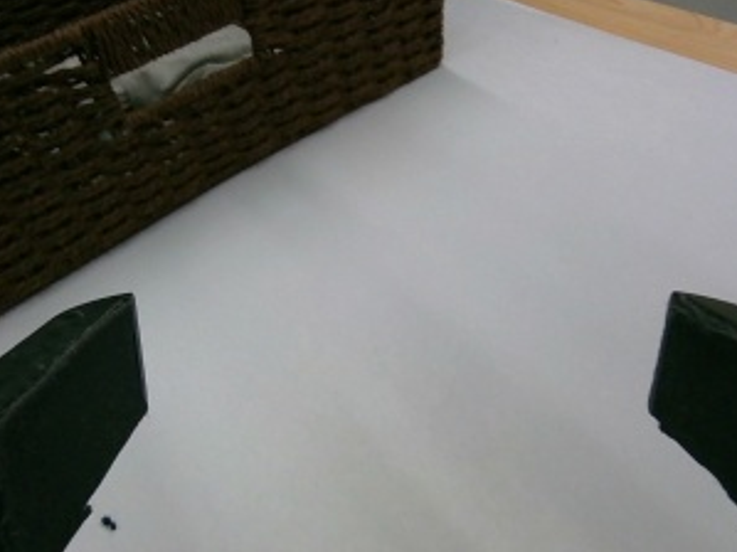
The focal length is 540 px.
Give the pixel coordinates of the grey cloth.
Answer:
(183, 60)

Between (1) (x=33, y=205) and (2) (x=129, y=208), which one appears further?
(2) (x=129, y=208)

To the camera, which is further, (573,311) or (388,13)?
(388,13)

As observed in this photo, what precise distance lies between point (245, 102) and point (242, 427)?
188 millimetres

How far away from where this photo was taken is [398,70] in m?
0.376

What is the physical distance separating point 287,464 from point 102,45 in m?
0.210

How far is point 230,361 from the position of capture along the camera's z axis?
26.0 centimetres

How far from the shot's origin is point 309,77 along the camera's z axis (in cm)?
33.1

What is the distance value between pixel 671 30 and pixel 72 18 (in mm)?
494

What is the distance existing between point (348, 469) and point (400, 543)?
0.035 metres

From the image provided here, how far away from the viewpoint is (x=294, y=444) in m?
0.229

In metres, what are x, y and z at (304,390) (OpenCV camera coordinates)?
(-0.030, 0.053, 0.245)

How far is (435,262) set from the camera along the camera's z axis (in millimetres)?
283

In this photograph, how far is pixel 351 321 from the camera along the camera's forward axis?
0.873 ft

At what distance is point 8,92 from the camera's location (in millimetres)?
235

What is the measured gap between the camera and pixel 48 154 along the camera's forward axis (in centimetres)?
25.9

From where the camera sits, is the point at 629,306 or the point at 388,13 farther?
the point at 388,13

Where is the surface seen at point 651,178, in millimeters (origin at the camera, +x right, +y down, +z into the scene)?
(156, -54, 301)
